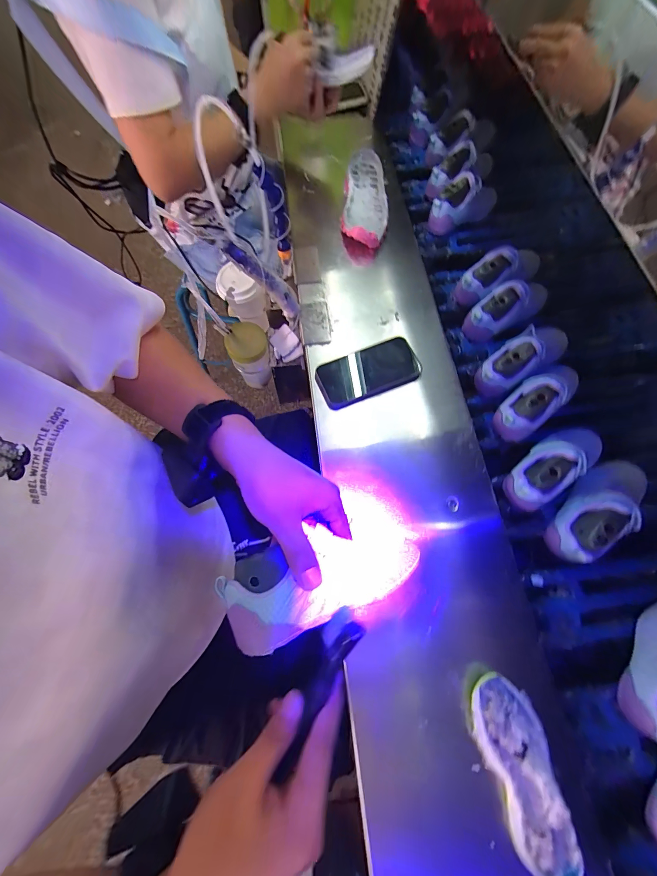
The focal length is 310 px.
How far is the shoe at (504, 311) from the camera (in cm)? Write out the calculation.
Edges: (461, 331), (544, 287)
Physical size parallel to the image plane: about 16.5 cm
Size in the image = sqrt((544 - 461)^2 + (331 - 287)^2) = 94 px
Distance = focal length * physical size / size in the image = 310 * 16.5 / 94 = 54.4 cm
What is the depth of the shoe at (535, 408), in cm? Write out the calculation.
Edges: (496, 435), (571, 369)
Physical size parallel to the image plane: about 15.1 cm
Size in the image = sqrt((571 - 496)^2 + (435 - 369)^2) = 100 px
Distance = focal length * physical size / size in the image = 310 * 15.1 / 100 = 46.8 cm
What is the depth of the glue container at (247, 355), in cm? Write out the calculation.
Edges: (234, 322), (267, 384)
Physical size parallel to the image plane: about 14.0 cm
Size in the image = sqrt((267 - 234)^2 + (384 - 322)^2) = 70 px
Distance = focal length * physical size / size in the image = 310 * 14.0 / 70 = 62.0 cm
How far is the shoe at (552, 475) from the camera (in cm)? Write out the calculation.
Edges: (508, 502), (593, 432)
Physical size parallel to the image plane: about 15.6 cm
Size in the image = sqrt((593 - 508)^2 + (502 - 432)^2) = 110 px
Distance = focal length * physical size / size in the image = 310 * 15.6 / 110 = 44.0 cm
